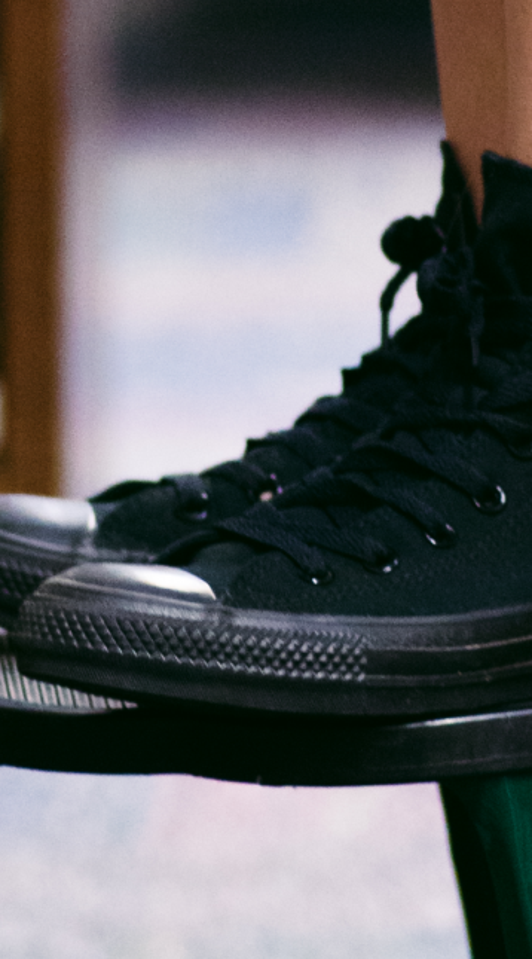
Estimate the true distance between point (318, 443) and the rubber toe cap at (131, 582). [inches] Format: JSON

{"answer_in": 4.7}

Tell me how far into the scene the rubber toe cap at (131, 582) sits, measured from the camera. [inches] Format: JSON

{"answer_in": 17.1}

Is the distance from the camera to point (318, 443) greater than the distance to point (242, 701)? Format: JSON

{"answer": true}

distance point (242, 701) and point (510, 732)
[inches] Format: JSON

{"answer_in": 3.1}

